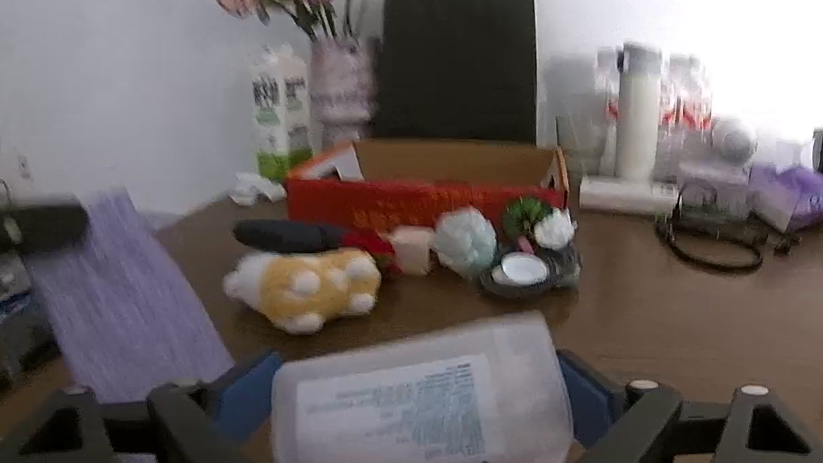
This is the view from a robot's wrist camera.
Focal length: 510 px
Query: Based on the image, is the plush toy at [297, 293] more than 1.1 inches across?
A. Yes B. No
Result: A
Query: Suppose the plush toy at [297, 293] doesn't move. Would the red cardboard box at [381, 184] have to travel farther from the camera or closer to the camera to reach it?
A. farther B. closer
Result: B
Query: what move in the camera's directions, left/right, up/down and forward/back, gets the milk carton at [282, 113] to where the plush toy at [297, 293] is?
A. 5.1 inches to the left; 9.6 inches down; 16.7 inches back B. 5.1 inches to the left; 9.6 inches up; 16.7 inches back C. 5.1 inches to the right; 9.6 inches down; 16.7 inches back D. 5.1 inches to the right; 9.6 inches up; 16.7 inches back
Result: C
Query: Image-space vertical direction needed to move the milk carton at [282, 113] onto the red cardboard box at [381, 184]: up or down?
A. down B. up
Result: A
